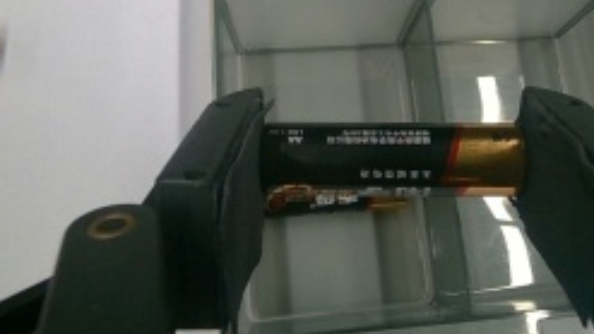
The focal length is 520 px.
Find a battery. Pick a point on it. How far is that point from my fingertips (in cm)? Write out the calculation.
Where the fingertips would meet: at (386, 133), depth ~ 11.2 cm
Battery: at (405, 159), depth ~ 8.4 cm
Ahead = object depth - fingertip depth = 8.4 - 11.2 = -2.8 cm
Right of the fingertips ~ 0.1 cm
Down from the fingertips ~ 0.2 cm
Straight-line distance = sqrt(ahead**2 + right**2 + down**2) = sqrt((-2.8)**2 + 0.1**2 + 0.2**2) = 2.8 cm
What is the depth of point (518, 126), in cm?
8.8
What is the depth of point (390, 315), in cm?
15.0
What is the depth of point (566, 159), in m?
0.075
